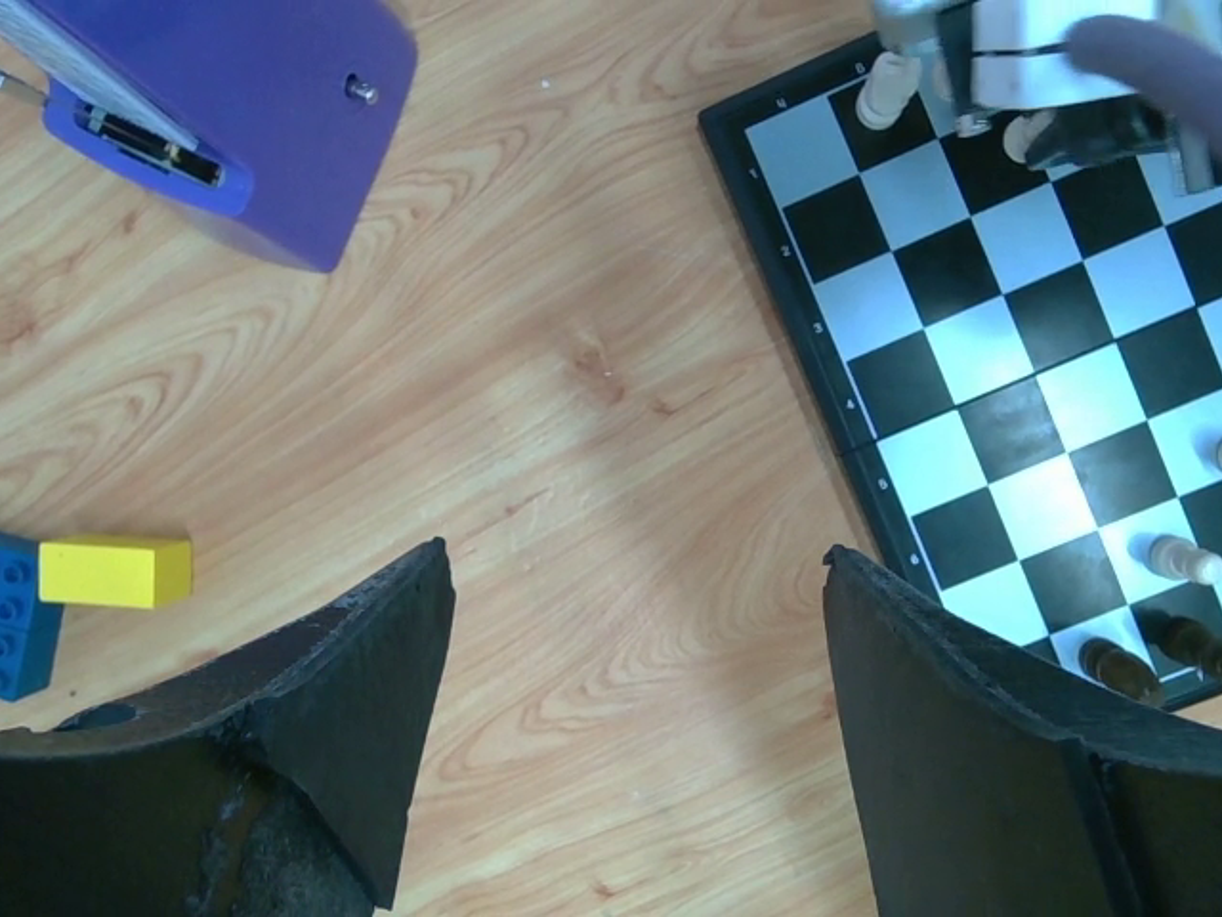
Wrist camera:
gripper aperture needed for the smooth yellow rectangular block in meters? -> About 0.028 m across.
